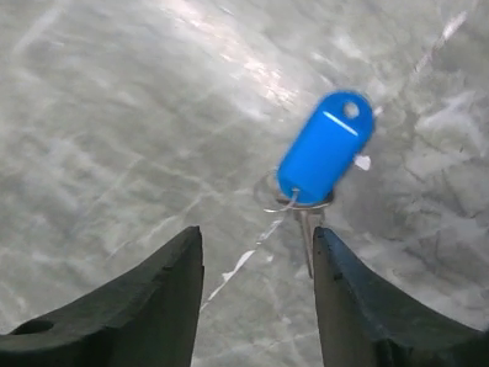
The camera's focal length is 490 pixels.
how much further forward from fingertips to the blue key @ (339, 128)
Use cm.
The blue key @ (339, 128) is 4.6 cm ahead.
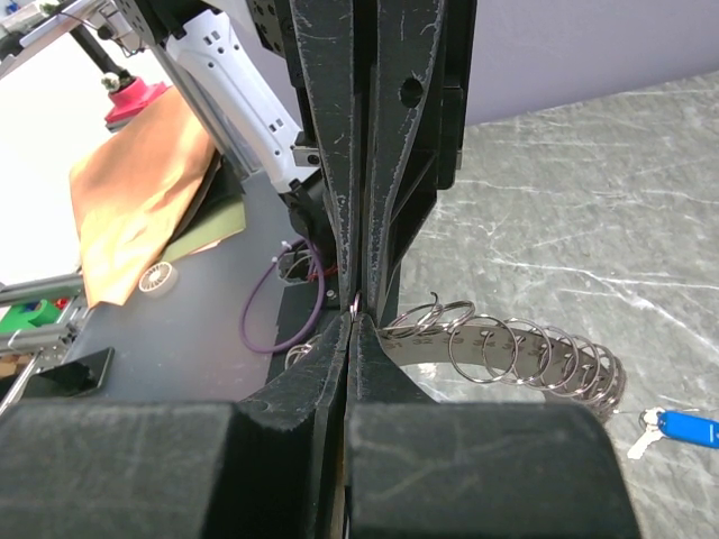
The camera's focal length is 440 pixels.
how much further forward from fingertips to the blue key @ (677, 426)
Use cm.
The blue key @ (677, 426) is 5.2 cm ahead.
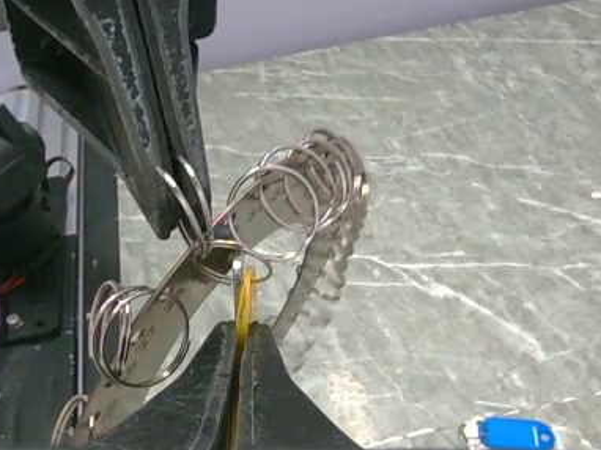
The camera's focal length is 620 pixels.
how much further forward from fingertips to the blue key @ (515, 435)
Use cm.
The blue key @ (515, 435) is 9.4 cm ahead.
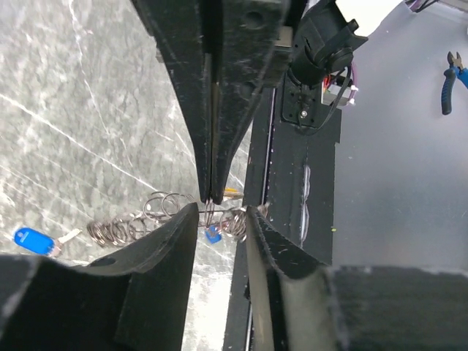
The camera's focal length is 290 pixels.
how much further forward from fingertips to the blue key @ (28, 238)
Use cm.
The blue key @ (28, 238) is 8.3 cm ahead.
